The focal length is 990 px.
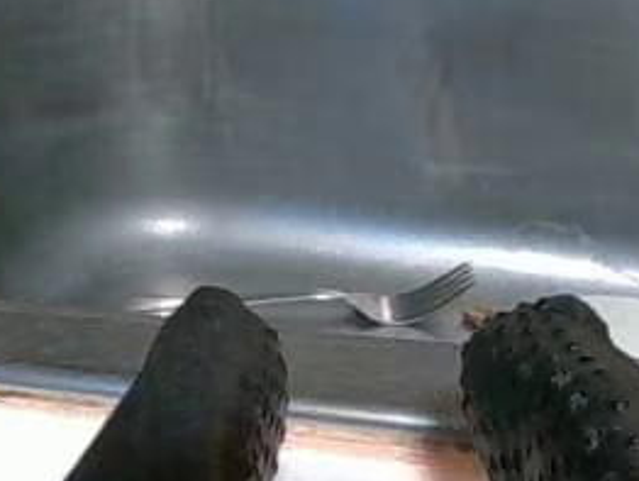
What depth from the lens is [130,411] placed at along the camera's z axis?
0.079 m

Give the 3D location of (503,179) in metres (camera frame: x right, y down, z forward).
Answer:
(0.096, -0.032, 0.511)

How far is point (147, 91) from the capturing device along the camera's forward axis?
1.696ft

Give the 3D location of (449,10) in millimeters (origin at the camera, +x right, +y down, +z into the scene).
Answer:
(65, -114, 486)

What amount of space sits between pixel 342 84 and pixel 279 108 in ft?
0.120

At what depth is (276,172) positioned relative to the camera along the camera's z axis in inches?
20.96

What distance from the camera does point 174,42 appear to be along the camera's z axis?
510mm

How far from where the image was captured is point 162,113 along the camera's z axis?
0.523 metres

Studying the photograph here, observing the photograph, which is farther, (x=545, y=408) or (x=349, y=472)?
(x=349, y=472)

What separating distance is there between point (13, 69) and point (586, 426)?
0.450 m

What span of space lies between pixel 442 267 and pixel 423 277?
1.2 centimetres

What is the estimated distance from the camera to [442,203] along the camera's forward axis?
0.523 meters

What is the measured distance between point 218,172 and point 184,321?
0.439 m

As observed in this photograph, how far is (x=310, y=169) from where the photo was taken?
529mm

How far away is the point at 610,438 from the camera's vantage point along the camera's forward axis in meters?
0.073

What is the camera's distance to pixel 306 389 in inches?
4.84

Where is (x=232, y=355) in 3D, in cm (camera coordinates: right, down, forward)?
(-0.8, 1.1, 9.3)

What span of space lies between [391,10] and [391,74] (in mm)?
32

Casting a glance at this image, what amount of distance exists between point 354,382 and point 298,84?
401mm

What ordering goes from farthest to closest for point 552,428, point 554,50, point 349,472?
1. point 554,50
2. point 349,472
3. point 552,428

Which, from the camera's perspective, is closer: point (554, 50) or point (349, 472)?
point (349, 472)

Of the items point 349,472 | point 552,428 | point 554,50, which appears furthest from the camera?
point 554,50
